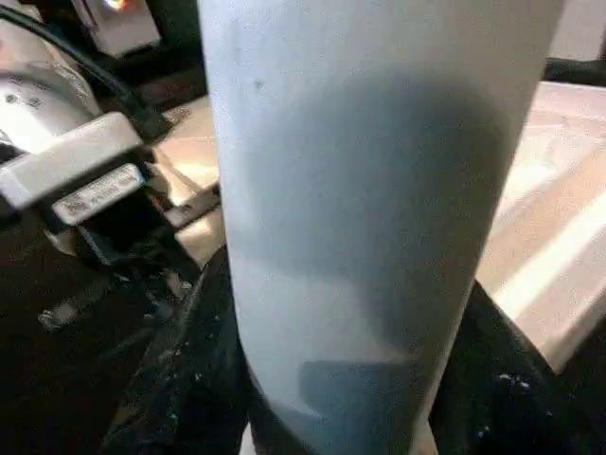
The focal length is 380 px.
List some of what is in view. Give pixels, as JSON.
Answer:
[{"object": "round shaft", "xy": [370, 209]}]

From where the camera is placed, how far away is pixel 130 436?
53 millimetres
